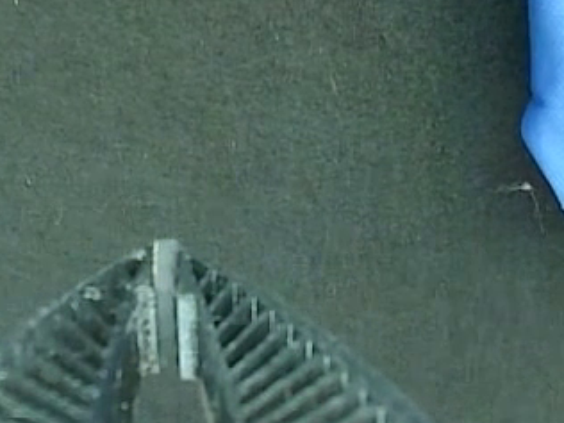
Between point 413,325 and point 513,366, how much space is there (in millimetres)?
45

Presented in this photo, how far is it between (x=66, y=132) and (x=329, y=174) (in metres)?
0.09

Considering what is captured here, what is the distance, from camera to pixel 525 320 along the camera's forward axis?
0.31 m

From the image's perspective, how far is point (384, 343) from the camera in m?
0.31

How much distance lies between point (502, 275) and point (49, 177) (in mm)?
164

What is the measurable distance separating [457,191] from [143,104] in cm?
11.2

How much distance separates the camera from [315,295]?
297 mm

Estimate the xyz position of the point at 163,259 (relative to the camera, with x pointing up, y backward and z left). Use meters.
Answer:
(-0.008, -0.134, 0.020)

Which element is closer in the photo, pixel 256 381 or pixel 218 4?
pixel 256 381

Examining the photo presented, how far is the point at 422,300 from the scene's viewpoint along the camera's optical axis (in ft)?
0.99

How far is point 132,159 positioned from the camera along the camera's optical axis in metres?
0.26

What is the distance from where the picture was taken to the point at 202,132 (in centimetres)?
26.3

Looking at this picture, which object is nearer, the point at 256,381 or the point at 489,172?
the point at 256,381

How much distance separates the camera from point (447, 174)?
28.0 cm

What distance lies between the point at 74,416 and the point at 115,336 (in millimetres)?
18

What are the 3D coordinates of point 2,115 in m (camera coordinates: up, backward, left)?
(0.030, -0.252, 0.088)

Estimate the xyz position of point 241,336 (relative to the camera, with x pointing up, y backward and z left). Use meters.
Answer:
(-0.017, -0.114, 0.006)

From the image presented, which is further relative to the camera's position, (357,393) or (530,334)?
(530,334)

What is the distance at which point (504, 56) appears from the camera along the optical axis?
0.26 metres

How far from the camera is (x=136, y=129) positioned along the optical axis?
0.26m

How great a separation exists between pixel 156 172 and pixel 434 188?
9.5 cm
